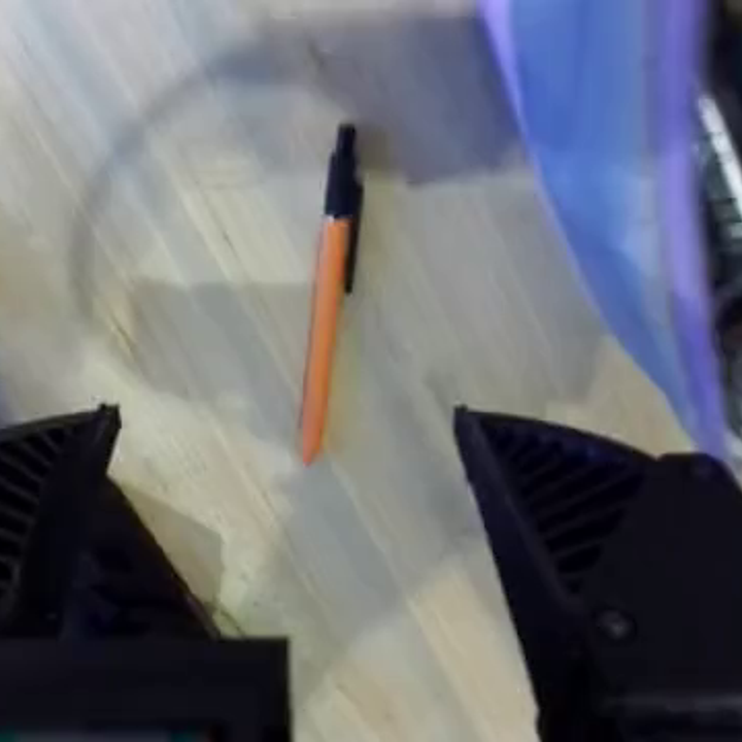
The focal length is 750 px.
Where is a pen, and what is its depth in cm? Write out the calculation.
Location: (326, 310)
Edge pixels: (311, 461), (352, 127)
Size in the image = sqrt((352 - 311)^2 + (461 - 127)^2) = 337 px
Real size: about 14.4 cm
Depth = focal length * real size / size in the image = 750 * 14.4 / 337 = 32.0 cm
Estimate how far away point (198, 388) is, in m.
0.33
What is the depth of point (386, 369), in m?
0.32
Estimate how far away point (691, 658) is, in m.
0.11
